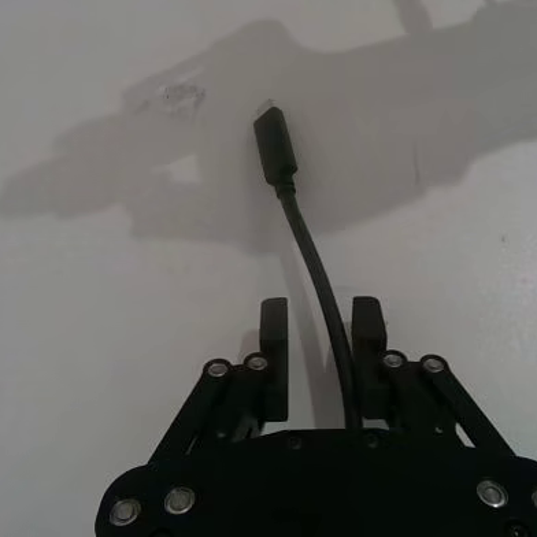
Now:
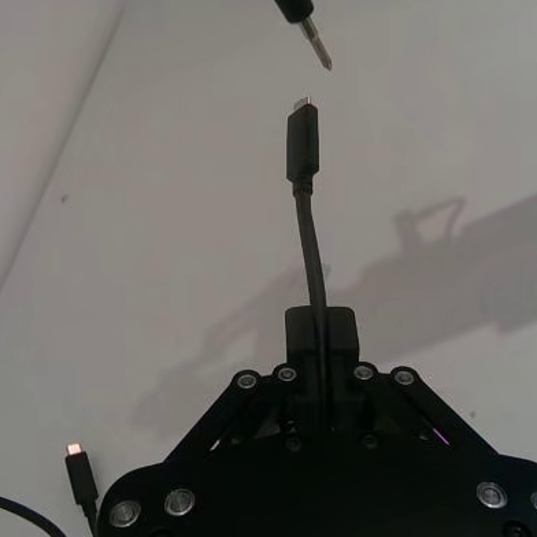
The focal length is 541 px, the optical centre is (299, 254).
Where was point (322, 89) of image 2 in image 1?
out of view
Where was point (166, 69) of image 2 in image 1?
out of view
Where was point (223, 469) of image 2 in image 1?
on the gripper
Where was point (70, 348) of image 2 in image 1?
out of view
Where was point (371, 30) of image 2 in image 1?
out of view
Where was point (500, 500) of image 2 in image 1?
on the gripper
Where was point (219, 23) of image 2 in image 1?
out of view
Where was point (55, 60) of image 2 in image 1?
out of view
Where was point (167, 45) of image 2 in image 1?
out of view
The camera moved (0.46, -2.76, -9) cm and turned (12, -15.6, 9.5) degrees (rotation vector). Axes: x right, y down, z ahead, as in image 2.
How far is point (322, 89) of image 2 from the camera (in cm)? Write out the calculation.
Same point in image 1: out of view, so can't triangulate
Estimated depth ≈ 42.4 cm
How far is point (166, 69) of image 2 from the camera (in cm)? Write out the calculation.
Same point in image 1: out of view, so can't triangulate
Estimated depth ≈ 54.9 cm
